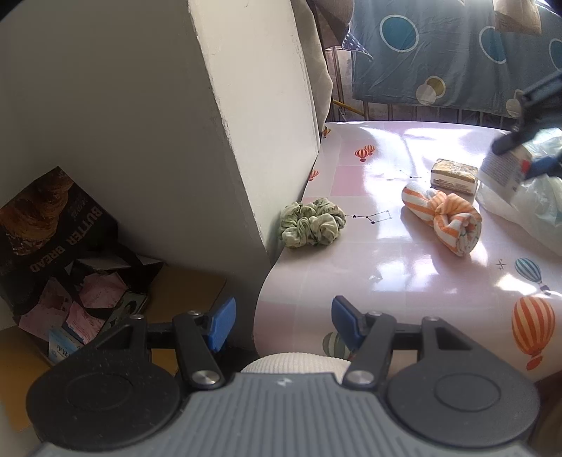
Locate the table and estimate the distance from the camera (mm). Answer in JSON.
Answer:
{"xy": [404, 281], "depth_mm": 268}

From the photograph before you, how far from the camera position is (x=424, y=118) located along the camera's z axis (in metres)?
1.325

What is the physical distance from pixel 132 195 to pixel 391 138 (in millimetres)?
541

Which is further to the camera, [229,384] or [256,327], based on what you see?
[256,327]

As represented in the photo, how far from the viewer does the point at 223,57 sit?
0.207 m

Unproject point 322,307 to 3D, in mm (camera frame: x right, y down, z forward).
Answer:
(42, 66, 266)

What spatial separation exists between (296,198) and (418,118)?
141.1 centimetres

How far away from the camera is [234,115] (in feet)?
0.802

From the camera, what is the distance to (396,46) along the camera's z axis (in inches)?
40.45

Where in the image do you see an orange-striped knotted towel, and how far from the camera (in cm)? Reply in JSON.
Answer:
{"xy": [444, 220], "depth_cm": 26.4}

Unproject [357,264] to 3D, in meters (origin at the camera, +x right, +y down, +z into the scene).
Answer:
(0.089, 0.026, 0.303)

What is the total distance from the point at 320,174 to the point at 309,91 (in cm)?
17.8

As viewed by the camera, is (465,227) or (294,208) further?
(294,208)

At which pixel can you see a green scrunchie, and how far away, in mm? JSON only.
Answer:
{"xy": [313, 223], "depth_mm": 309}

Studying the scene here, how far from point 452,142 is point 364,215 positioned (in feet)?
1.162

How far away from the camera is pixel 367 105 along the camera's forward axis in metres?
1.398

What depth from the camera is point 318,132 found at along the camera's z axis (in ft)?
1.923

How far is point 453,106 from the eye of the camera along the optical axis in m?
1.132

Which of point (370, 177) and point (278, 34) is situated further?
point (370, 177)

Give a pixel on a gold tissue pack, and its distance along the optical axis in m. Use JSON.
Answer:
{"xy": [454, 176], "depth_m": 0.329}

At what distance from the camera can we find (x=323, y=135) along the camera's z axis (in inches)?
23.79
